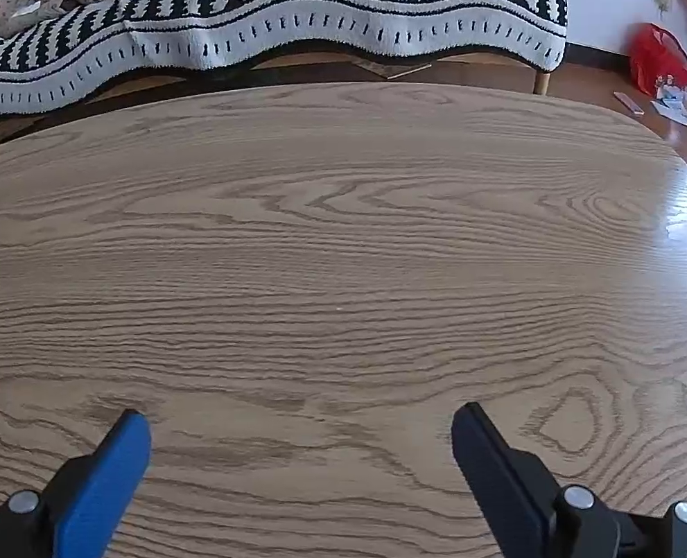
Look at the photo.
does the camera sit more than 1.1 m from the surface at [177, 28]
no
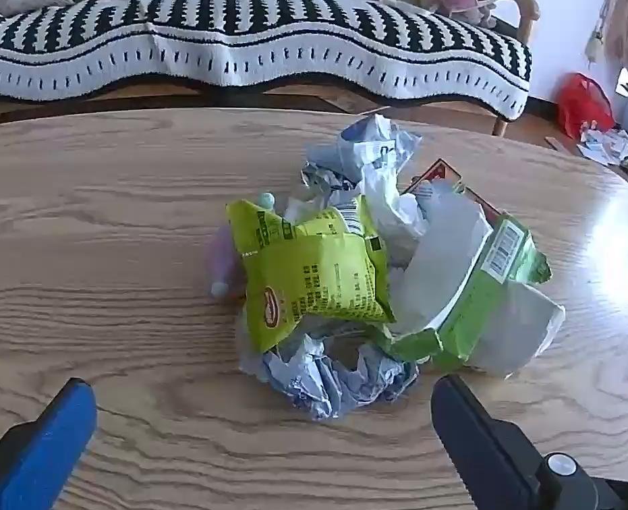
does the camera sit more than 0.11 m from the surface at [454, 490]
yes
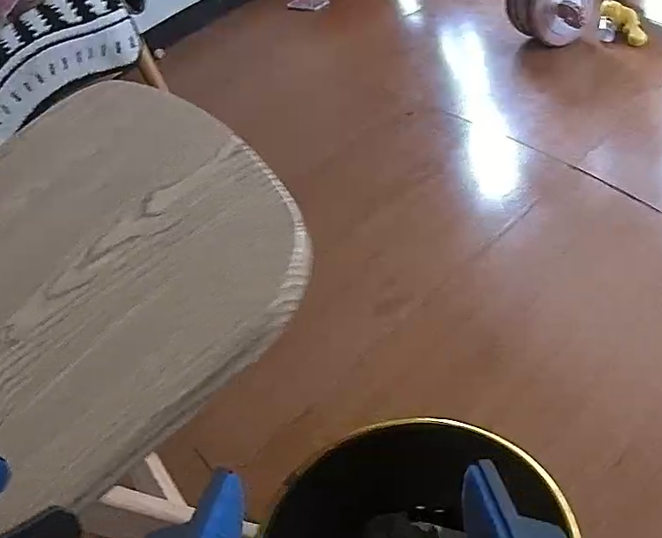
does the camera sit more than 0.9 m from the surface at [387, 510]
no
